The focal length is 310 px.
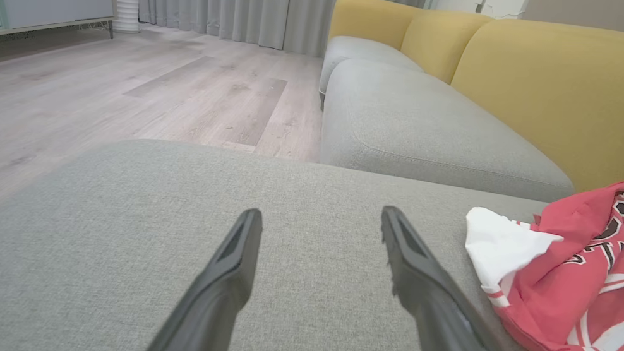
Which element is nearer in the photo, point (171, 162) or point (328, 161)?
point (171, 162)

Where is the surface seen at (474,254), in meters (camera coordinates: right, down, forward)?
(0.148, 0.072, 0.272)

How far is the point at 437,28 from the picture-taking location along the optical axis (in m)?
1.889

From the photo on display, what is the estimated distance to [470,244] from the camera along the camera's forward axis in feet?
0.938

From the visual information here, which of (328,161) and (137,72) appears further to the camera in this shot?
(137,72)

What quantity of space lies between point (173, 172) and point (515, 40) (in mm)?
1303

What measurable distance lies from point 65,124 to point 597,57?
1758 millimetres

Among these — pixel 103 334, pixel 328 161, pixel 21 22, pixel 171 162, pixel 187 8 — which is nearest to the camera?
pixel 103 334

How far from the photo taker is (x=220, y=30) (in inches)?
141.22

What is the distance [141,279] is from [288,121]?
1466mm

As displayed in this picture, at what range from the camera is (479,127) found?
81.4cm

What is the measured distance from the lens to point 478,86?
1317mm

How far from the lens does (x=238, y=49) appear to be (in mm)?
3181

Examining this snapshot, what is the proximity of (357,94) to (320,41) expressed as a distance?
9.727 feet

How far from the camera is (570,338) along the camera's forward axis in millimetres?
214

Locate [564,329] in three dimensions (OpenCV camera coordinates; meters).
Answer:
(0.188, 0.114, 0.212)

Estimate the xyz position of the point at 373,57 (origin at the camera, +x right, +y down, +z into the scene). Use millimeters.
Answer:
(350, -673, 1772)

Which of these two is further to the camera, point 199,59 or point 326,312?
point 199,59

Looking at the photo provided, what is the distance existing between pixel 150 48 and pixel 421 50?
2073 millimetres

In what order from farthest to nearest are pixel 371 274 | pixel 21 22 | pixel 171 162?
1. pixel 21 22
2. pixel 171 162
3. pixel 371 274

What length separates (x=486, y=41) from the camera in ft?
4.383

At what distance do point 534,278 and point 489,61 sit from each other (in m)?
1.293

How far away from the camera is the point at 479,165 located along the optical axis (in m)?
0.656
